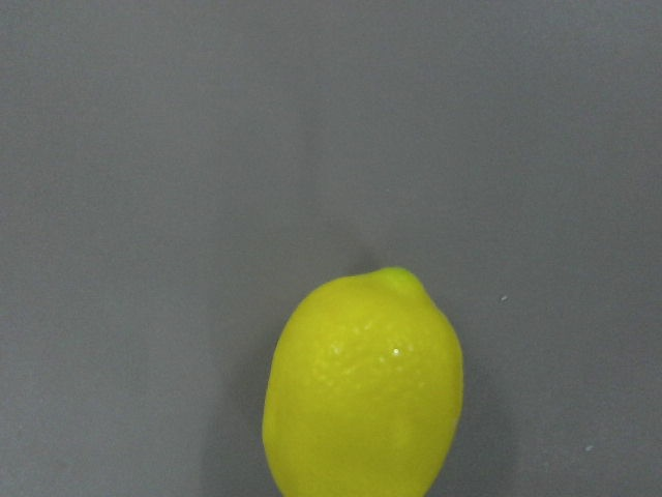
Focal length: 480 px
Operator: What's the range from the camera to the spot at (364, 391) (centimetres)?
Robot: 14.6 cm.
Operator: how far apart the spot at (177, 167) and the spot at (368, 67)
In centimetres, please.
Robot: 8.6 cm.
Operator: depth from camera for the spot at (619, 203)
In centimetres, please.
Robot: 19.9 cm.
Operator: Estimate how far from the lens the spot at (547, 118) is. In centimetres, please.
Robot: 19.6 cm.
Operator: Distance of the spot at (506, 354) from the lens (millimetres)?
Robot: 201 mm.
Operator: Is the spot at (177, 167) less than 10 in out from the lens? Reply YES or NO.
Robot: YES.
